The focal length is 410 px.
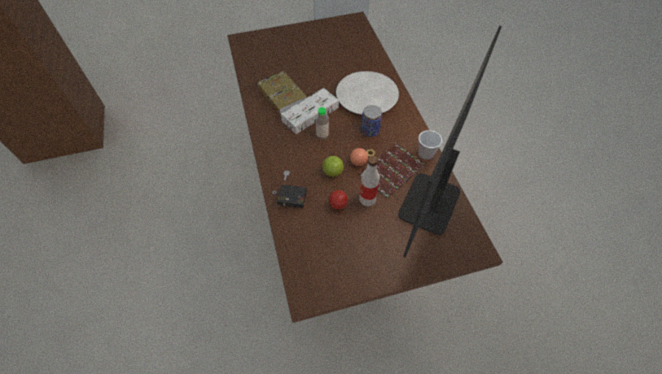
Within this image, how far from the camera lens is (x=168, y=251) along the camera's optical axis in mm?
2058

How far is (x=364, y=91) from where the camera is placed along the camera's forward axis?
1790 mm

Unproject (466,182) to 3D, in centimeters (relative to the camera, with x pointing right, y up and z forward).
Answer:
(75.1, 2.6, 229.2)

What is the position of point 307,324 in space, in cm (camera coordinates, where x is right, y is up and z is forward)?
(-10.6, -62.2, 185.4)

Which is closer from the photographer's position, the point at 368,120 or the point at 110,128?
the point at 368,120

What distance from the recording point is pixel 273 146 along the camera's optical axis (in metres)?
1.621

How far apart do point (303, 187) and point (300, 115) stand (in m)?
0.341

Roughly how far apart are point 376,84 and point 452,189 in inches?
23.82

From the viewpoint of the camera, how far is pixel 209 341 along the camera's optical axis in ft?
5.951

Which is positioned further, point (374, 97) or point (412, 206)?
point (374, 97)

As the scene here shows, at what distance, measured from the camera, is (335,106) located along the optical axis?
1723 millimetres

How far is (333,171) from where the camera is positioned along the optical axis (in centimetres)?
149.0

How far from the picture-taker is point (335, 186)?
4.965 feet

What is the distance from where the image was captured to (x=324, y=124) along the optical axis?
156.7 centimetres

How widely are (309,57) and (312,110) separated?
1.300 ft

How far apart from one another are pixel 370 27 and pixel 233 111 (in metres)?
1.036
